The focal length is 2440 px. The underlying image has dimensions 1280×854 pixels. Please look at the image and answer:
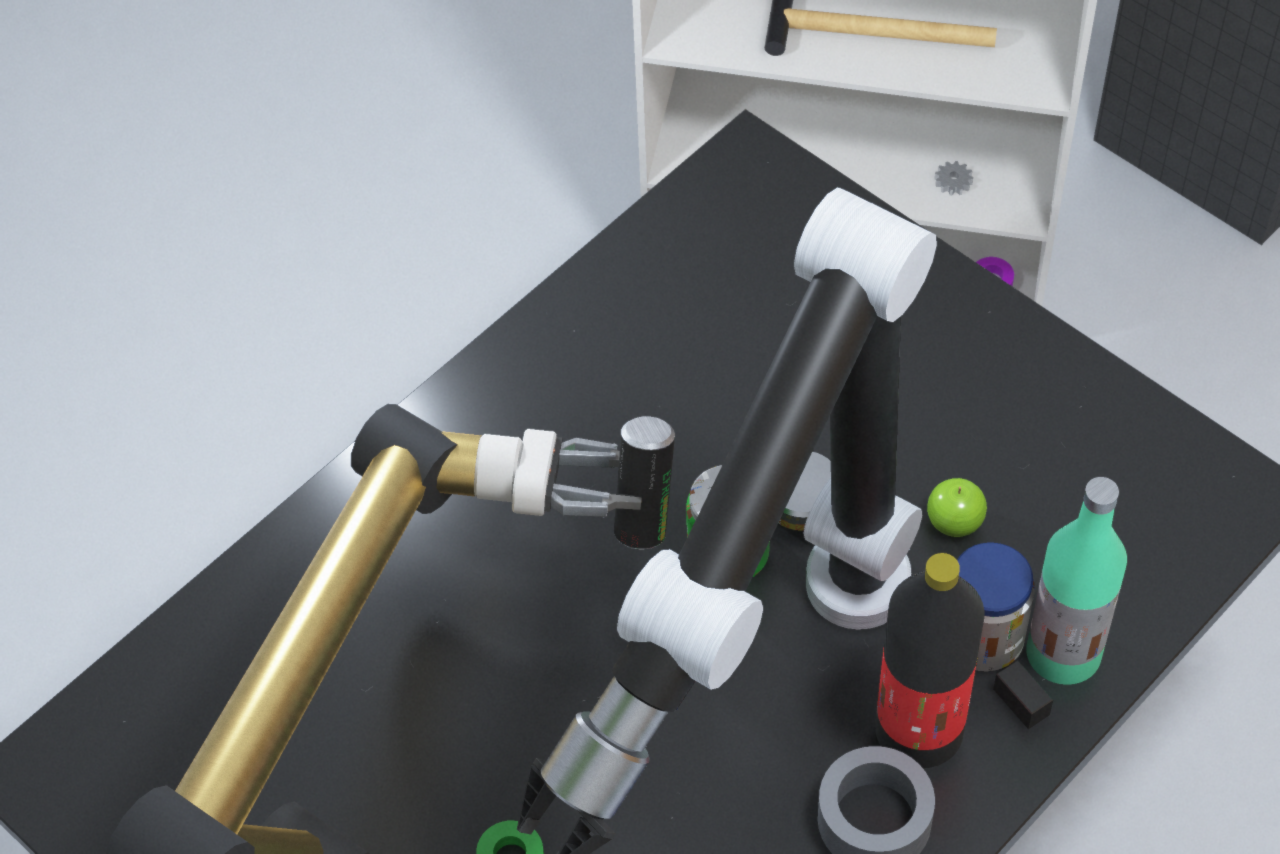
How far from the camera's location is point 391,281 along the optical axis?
3.58 m

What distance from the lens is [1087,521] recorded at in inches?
88.79

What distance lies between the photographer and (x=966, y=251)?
3572 mm

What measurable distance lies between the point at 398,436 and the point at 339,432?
1.03 meters

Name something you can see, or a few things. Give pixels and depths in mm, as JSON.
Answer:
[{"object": "bottle", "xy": [1078, 590], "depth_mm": 2309}]

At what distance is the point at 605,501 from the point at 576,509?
0.03 meters

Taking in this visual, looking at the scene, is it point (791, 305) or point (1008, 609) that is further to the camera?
point (791, 305)

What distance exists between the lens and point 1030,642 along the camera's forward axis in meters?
2.45

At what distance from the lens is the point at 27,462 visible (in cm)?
341.9

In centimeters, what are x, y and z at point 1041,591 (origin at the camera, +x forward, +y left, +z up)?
(236.9, -38.9, -15.9)

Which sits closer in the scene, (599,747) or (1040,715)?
(599,747)

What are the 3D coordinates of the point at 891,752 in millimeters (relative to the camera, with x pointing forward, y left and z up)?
(2369, -244, -315)

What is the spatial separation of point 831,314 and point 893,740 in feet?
1.89

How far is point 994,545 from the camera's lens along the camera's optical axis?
241.0 centimetres

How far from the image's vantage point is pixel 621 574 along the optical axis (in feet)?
8.35

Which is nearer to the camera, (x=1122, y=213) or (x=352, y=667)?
(x=352, y=667)

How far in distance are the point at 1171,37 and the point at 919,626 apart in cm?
149.1

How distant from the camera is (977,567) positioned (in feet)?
7.86
